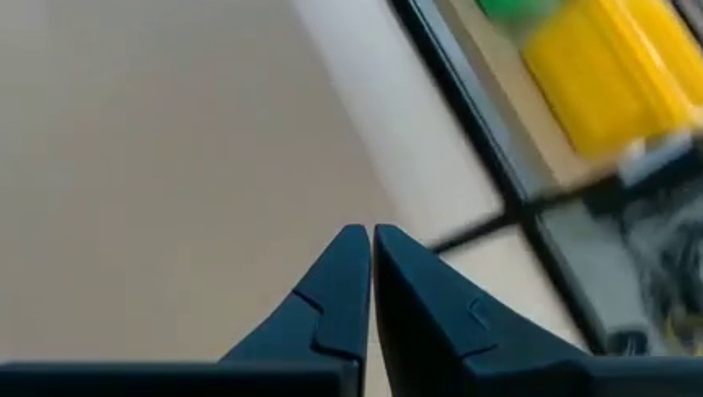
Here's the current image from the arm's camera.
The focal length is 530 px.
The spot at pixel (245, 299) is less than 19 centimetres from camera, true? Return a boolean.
false
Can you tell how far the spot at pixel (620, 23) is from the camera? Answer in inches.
About 13 inches from the camera.
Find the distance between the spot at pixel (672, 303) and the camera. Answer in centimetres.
The camera is 273 centimetres from the spot at pixel (672, 303).
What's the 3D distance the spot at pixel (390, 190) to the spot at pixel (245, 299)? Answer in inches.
About 7 inches.
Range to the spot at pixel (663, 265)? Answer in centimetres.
About 286 centimetres from the camera.
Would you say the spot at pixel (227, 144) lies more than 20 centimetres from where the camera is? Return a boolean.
true
